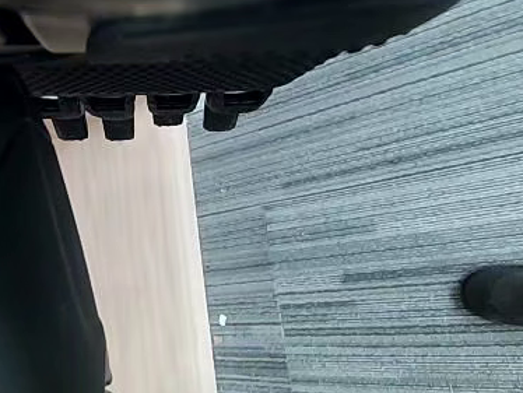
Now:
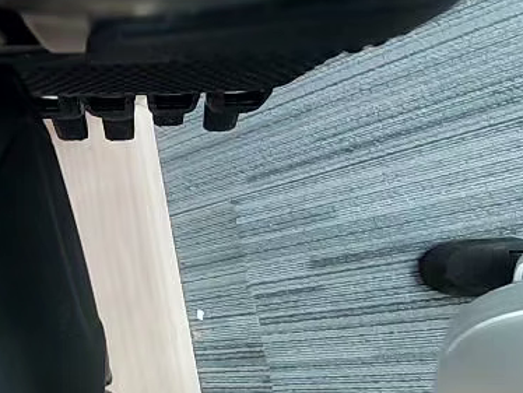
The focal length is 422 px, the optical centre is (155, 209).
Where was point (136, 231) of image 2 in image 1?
[162, 230]
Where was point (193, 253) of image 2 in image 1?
[219, 257]
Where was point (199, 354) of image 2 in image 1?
[218, 360]
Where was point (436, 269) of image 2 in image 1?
[480, 293]
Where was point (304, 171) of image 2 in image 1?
[343, 181]
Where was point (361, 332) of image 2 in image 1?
[392, 352]
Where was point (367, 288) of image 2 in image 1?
[402, 308]
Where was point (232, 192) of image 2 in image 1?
[265, 197]
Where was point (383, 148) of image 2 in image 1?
[431, 163]
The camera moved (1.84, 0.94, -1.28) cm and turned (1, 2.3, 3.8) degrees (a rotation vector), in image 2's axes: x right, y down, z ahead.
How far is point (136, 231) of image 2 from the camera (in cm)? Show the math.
Same point in image 1: (162, 230)
Lens distortion: small
Without the rotation = (162, 230) rotated by (-1, -2.3, -3.8) degrees = (147, 237)
Parallax in x = 147 - 136 = 11 px
Pixels from centre = 147 - 155 = -8 px
Depth = (focal length * move right - pixels from centre * move ahead) / parallax = (422 * 1.84 - (-8) * (-1.28)) / 11 = (776.48 - 10.24) / 11 = 766.24 / 11 = 69.7 cm
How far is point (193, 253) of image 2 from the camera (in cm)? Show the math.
Same point in image 1: (219, 257)
Lens distortion: small
Without the rotation = (219, 257) rotated by (-1, -2.3, -3.8) degrees = (205, 260)
Parallax in x = 205 - 193 = 12 px
Pixels from centre = 205 - 155 = 50 px
Depth = (focal length * move right - pixels from centre * move ahead) / parallax = (422 * 1.84 - 50 * (-1.28)) / 12 = (776.48 - (-64)) / 12 = 840.48 / 12 = 70.0 cm
